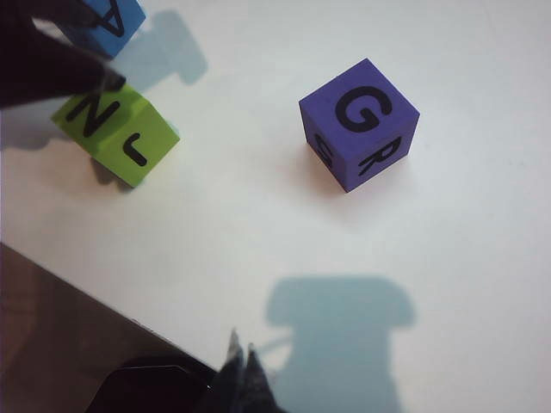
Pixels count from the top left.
**Report the depth value at point x=279, y=87. In m, please. Round it. Just the number.**
0.30

**Need depth of point x=502, y=27 from the camera. In m, please. Round it. Just the number.**
0.29

**Point x=497, y=108 further away than point x=133, y=15?**
nope

**Which is closest to the camera between point x=467, y=268 and point x=87, y=194?**
point x=467, y=268

**Say the depth of point x=386, y=148. In m, please. Round it. Just the number.**
0.23

**what's the real distance point x=502, y=27 to point x=497, y=108
In m, please. Round it. Just the number.**
0.07

**Give me the direct distance from point x=279, y=87 to point x=87, y=194. In m, please. Round it. Just the number.**
0.17

